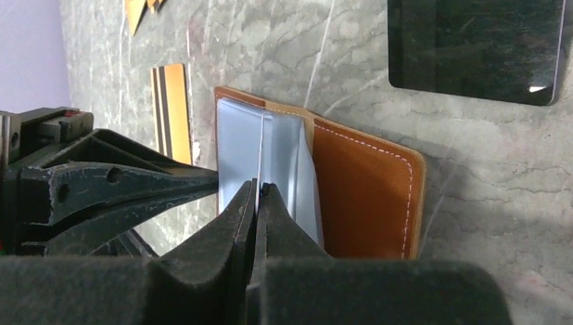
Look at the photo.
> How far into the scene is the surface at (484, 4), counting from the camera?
112 millimetres.
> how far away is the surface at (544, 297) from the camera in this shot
117 millimetres.
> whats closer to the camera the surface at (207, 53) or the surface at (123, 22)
The surface at (207, 53).
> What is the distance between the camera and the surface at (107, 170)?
182 millimetres.
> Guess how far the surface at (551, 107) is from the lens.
107 millimetres.
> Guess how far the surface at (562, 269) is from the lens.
112 millimetres.
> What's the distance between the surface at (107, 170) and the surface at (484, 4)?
162 millimetres.
